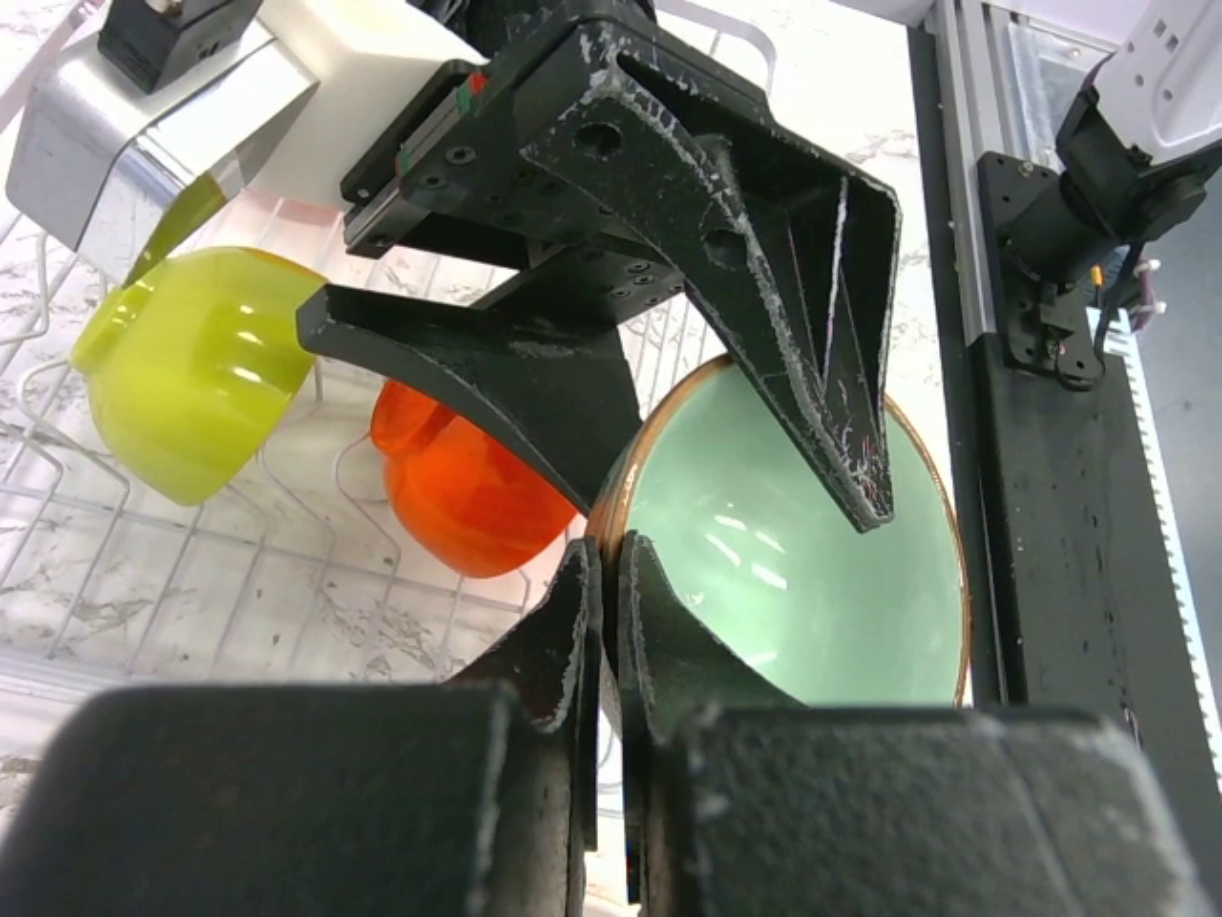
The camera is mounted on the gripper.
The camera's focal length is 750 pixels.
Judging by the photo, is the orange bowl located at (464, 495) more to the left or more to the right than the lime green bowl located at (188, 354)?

Right

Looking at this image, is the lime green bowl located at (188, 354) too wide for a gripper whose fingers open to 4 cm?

Yes

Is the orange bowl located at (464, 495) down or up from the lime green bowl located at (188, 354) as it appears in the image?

Down

